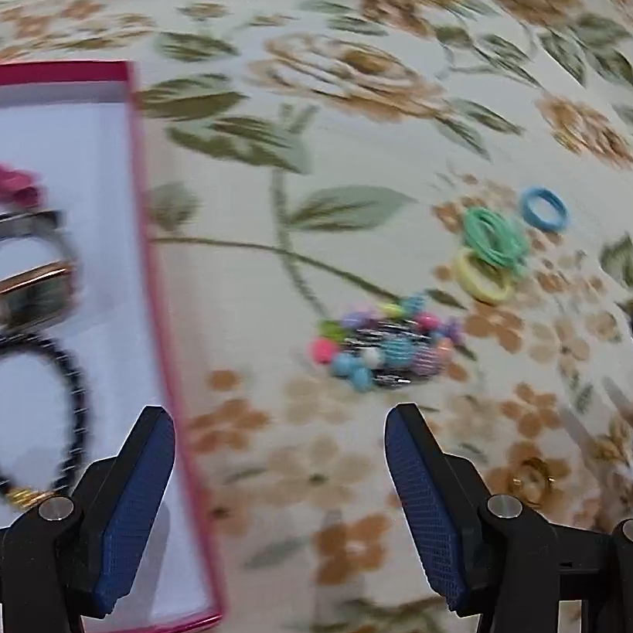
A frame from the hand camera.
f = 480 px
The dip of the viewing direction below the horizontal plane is 55 degrees.
